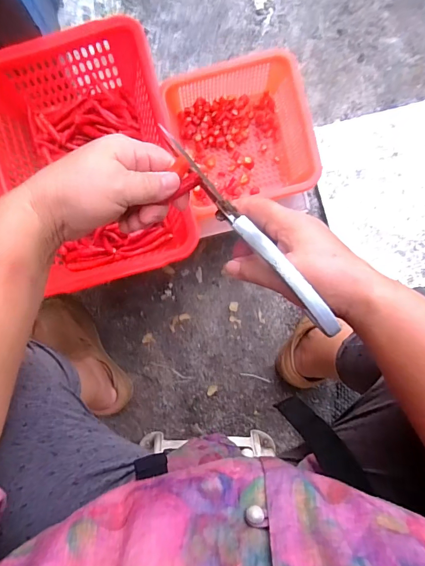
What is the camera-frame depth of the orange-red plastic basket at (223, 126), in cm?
48.9
